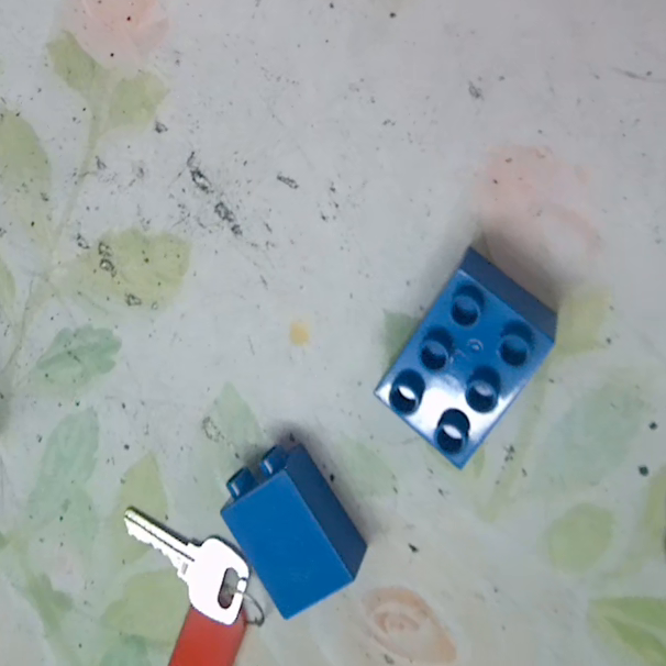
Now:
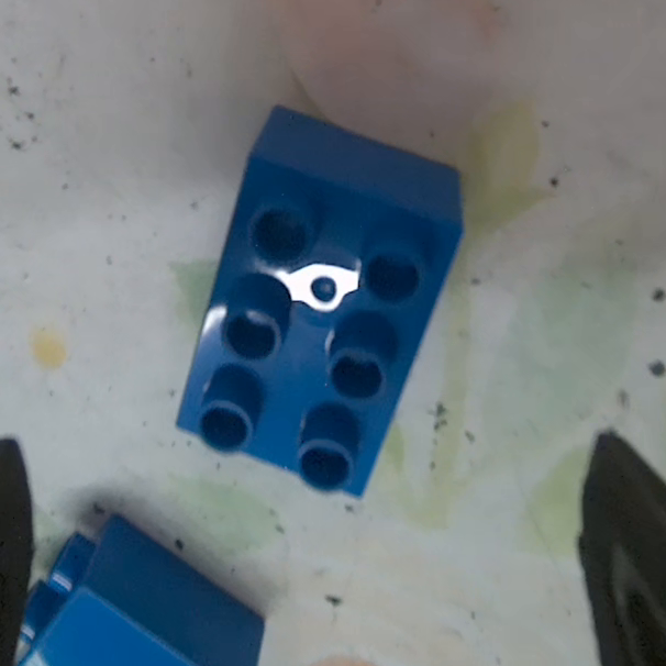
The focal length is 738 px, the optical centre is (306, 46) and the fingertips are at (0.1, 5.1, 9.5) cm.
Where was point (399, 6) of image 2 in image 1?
[548, 219]
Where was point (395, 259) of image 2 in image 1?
[514, 347]
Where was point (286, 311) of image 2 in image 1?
[452, 351]
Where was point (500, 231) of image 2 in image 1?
[572, 357]
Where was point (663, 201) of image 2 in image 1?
out of view
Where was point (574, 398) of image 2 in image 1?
[591, 470]
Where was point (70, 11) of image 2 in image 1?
[376, 161]
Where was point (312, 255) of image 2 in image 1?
[474, 327]
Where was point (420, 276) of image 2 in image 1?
[526, 360]
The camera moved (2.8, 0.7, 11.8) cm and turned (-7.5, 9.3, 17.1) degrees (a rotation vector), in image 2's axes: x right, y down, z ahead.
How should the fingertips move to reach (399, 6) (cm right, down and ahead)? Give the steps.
In image 1: (548, 219)
Lens distortion: small, but non-square pixels can throw off triangulation
Estimated depth ~ 11.4 cm
Right of the camera = (x - centre x) * depth / focal length = (399 - 306) * 11.4 / 738 = 1.4 cm
Down from the camera = (y - centre y) * depth / focal length = (6 - 46) * 11.4 / 738 = -0.6 cm
Offset = (right, down, depth) - fingertips = (1.4, -0.6, 11.4) - (0.1, 5.1, 9.5) = (1.3, -5.7, 1.9) cm
Would closing now pinch that exact spot? no
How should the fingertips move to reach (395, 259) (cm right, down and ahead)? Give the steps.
In image 1: (514, 347)
Lens distortion: small, but non-square pixels can throw off triangulation
Estimated depth ~ 10.4 cm
Right of the camera ~ 1.2 cm
Down from the camera ~ 2.8 cm
Offset = (right, down, depth) - fingertips = (1.2, 2.8, 10.4) - (0.1, 5.1, 9.5) = (1.1, -2.3, 0.9) cm
Would closing now pinch that exact spot? no
